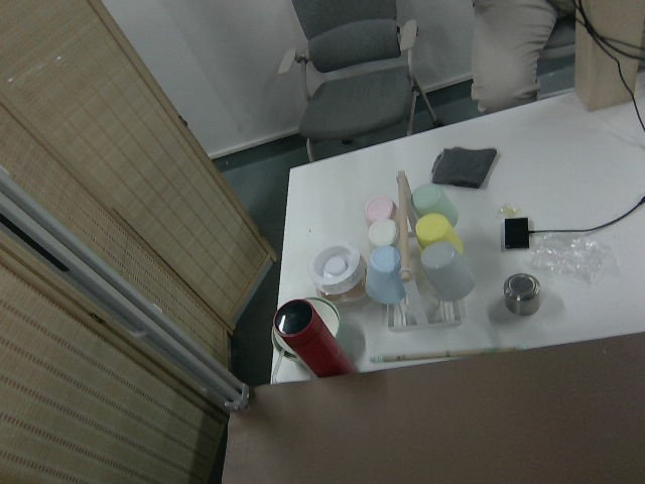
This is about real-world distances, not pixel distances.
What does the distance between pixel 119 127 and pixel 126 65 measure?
0.20m

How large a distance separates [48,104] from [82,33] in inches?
9.51

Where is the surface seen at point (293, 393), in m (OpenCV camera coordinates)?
(-0.046, 0.233, 0.735)

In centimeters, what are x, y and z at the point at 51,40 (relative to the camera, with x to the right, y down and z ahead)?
(-74.3, -55.9, 127.7)

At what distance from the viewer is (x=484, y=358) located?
66.5cm

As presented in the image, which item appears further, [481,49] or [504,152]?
[481,49]

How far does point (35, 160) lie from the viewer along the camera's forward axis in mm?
1242

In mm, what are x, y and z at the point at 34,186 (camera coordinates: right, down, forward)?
(-760, -155, 1233)

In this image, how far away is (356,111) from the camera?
2037mm

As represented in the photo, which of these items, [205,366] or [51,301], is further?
[51,301]

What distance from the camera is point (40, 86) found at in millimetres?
1258

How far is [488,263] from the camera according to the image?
2.941 feet

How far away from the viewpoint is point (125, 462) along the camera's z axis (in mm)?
1236

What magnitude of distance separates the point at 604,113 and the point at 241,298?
1.54 meters

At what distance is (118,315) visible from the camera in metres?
0.61

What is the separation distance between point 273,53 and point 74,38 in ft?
3.84

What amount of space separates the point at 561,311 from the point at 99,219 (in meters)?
1.27

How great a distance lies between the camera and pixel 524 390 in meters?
0.62

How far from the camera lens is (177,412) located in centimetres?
146.4

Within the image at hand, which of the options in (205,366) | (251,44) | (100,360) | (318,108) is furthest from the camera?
(251,44)

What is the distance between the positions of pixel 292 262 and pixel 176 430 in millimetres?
748

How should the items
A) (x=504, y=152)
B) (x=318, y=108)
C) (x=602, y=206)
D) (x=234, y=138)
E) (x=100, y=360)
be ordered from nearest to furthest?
(x=602, y=206) < (x=504, y=152) < (x=100, y=360) < (x=318, y=108) < (x=234, y=138)
